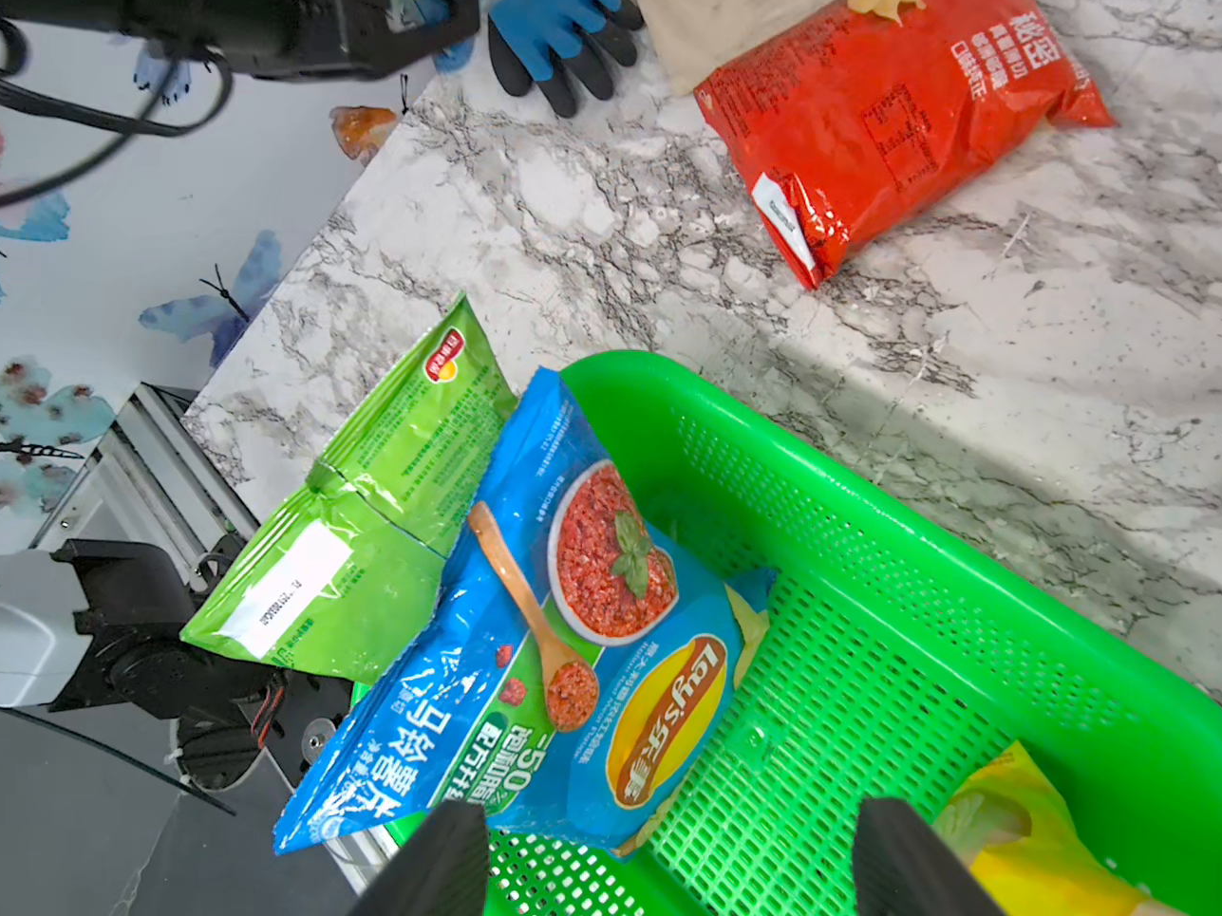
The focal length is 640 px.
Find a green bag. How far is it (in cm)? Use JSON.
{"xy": [322, 599], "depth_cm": 25.4}
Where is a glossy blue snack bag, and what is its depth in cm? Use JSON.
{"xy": [569, 754], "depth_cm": 24.5}
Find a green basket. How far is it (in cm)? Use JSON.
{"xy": [924, 663], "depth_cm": 34.8}
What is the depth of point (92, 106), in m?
0.48
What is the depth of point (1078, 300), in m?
0.37
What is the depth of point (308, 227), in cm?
64.3
